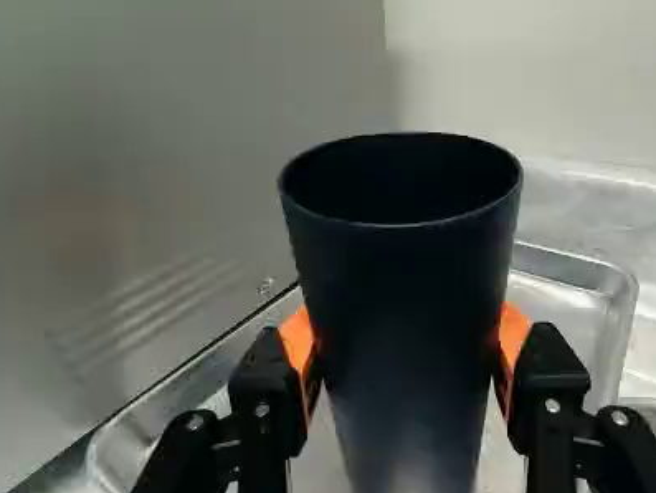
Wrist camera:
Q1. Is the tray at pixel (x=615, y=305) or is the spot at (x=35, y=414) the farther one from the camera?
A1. the tray at pixel (x=615, y=305)

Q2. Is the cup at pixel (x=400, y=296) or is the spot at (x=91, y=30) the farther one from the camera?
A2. the spot at (x=91, y=30)

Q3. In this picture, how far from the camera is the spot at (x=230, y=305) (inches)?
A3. 11.4 in

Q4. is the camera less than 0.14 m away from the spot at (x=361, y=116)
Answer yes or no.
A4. no

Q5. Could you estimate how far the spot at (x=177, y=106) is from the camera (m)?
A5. 0.226 m

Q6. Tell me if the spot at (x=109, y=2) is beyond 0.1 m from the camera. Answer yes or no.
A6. yes

